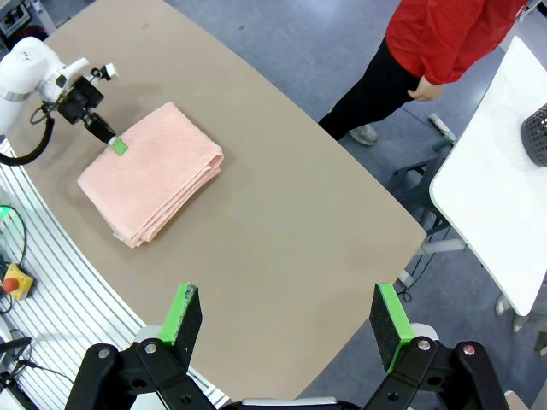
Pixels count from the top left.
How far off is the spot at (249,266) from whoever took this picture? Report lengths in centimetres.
The camera is 64.6cm from the spot at (249,266).
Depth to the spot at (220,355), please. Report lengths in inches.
23.7in or so.
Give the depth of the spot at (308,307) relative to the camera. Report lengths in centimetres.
The camera is 65.0cm from the spot at (308,307).
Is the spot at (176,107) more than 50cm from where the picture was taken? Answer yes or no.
yes
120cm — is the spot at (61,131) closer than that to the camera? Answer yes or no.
yes
